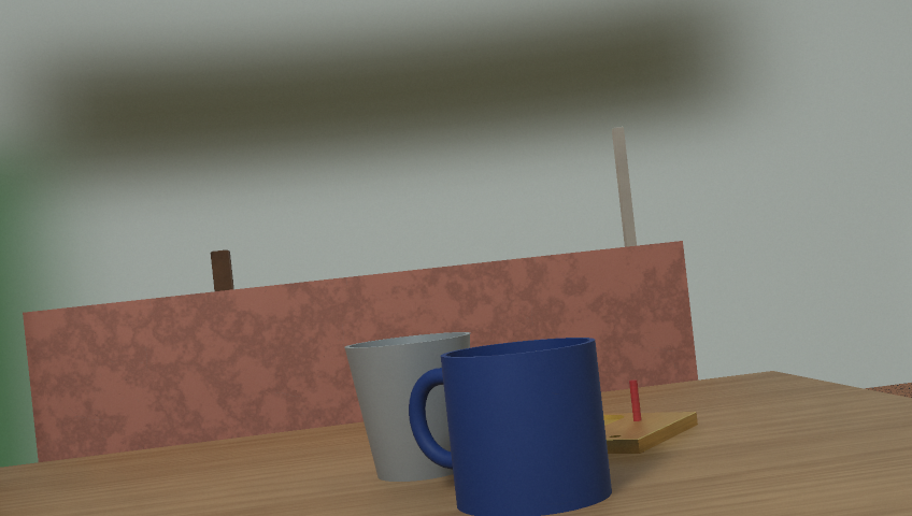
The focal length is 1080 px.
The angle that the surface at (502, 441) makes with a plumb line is 0 degrees.
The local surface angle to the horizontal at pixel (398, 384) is 82 degrees.
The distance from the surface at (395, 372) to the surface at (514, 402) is 13.8 centimeters.
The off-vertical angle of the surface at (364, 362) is 8 degrees.
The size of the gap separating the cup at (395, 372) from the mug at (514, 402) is 3.2 centimeters.
